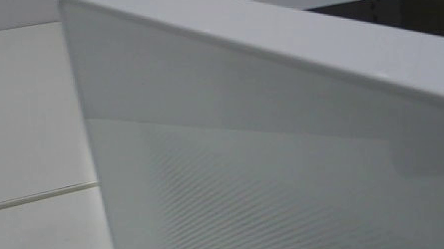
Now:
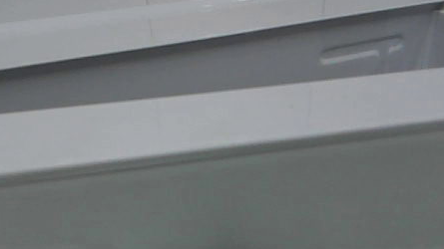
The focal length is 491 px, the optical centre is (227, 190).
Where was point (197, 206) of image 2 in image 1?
out of view
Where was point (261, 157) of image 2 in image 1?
out of view
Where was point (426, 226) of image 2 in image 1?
out of view
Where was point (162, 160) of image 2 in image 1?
out of view
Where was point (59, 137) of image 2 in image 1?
out of view
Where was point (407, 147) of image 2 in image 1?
out of view
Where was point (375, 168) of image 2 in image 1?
out of view
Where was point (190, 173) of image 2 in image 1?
out of view
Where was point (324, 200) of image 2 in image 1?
out of view
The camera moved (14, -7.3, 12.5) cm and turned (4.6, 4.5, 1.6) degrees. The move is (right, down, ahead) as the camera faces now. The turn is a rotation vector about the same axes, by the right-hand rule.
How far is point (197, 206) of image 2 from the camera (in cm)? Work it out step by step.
In image 1: out of view, so can't triangulate
Estimated depth ~ 11.4 cm
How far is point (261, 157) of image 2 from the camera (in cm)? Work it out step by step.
In image 1: out of view, so can't triangulate
Estimated depth ~ 11.2 cm
